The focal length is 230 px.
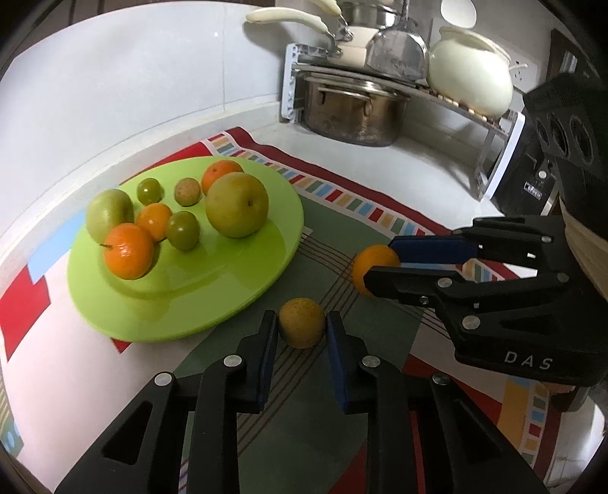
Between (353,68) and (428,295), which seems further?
(353,68)

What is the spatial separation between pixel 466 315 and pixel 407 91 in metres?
0.336

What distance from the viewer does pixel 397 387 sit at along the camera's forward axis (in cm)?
6.1

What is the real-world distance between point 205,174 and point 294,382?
0.593 feet

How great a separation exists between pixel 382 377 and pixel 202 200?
21.0 cm

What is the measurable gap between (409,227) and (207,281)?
0.629ft

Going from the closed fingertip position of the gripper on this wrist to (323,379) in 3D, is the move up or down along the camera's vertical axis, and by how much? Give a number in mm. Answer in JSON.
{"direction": "down", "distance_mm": 34}

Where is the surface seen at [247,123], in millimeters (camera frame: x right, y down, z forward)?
(-93, -230, 345)

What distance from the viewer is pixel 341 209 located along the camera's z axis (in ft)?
0.738

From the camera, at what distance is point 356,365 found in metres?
0.078

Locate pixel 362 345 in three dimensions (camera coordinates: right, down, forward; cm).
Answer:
(2.6, 3.7, 9.1)

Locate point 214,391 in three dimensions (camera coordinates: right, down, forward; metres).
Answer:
(-0.027, 0.042, 0.061)

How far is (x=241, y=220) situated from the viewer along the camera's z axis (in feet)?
0.511

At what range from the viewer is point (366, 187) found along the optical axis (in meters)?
0.264

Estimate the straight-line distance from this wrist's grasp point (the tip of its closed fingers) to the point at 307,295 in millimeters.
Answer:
28

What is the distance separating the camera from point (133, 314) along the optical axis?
116mm

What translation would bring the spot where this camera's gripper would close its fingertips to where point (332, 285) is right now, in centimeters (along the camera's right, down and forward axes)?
(2.2, -1.5, 3.4)

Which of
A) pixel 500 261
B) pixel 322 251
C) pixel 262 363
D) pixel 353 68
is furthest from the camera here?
pixel 353 68

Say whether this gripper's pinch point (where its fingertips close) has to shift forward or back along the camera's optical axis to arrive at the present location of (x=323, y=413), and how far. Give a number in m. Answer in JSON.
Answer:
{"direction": "back", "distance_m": 0.025}

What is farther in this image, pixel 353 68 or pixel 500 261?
pixel 353 68

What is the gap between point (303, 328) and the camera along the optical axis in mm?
111

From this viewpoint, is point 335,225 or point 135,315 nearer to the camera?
point 135,315

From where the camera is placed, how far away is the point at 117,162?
199 millimetres

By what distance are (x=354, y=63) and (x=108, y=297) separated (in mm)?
433

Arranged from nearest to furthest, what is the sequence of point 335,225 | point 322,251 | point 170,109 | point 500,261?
point 500,261, point 322,251, point 335,225, point 170,109

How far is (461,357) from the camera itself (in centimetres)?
6.1

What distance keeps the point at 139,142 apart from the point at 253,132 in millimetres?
201
